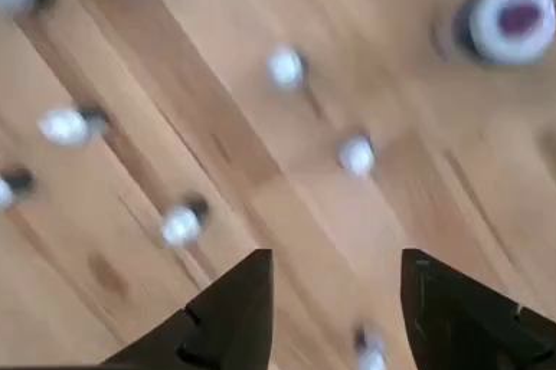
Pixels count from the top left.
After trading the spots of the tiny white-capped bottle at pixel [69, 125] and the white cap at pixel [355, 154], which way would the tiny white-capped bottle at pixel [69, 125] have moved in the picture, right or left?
right
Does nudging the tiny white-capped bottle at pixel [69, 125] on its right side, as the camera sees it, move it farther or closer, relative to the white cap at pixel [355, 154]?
farther
